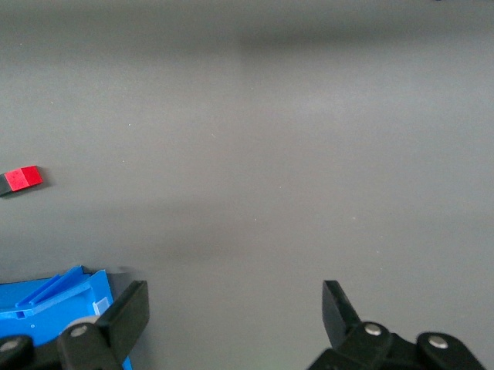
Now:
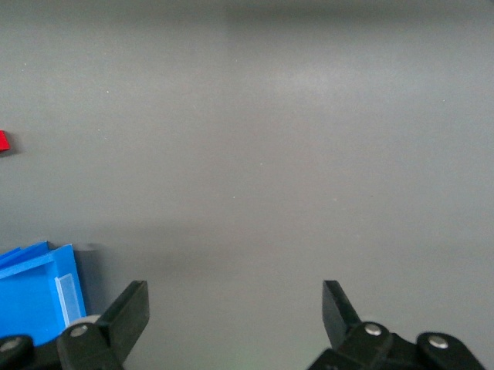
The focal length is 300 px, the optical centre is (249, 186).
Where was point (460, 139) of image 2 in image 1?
[479, 152]
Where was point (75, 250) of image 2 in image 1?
[108, 274]
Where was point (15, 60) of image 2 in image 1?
[42, 100]
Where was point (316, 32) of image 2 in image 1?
[330, 55]
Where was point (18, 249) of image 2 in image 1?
[58, 276]
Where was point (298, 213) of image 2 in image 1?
[318, 231]
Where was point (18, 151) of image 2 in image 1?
[50, 184]
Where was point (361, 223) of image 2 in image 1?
[380, 237]
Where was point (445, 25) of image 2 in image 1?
[461, 39]
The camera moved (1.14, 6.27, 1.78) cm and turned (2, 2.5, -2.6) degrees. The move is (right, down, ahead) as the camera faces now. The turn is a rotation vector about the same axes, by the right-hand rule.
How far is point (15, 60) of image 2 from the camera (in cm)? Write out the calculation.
Match in image 1: (42, 100)
Lens distortion: small
Without the rotation = (42, 100) rotated by (-2, -2.5, 2.6) degrees = (28, 99)
Parallax in y = 99 - 60 = 39 px
Pixels from centre = 99 - 186 = -87 px
Depth = (focal length · move down - pixels from centre · move ahead) / parallax = (300 · 6.27 - (-87) · 1.78) / 39 = (1881 - (-154.86)) / 39 = 2035.86 / 39 = 52.2 cm
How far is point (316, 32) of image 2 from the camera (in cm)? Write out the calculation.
Match in image 1: (330, 55)
Lens distortion: small
Without the rotation = (330, 55) rotated by (-2, -2.5, 2.6) degrees = (321, 72)
Parallax in y = 72 - 32 = 40 px
Pixels from centre = 72 - 186 = -114 px
Depth = (focal length · move down - pixels from centre · move ahead) / parallax = (300 · 6.27 - (-114) · 1.78) / 40 = (1881 - (-202.92)) / 40 = 2083.92 / 40 = 52.1 cm
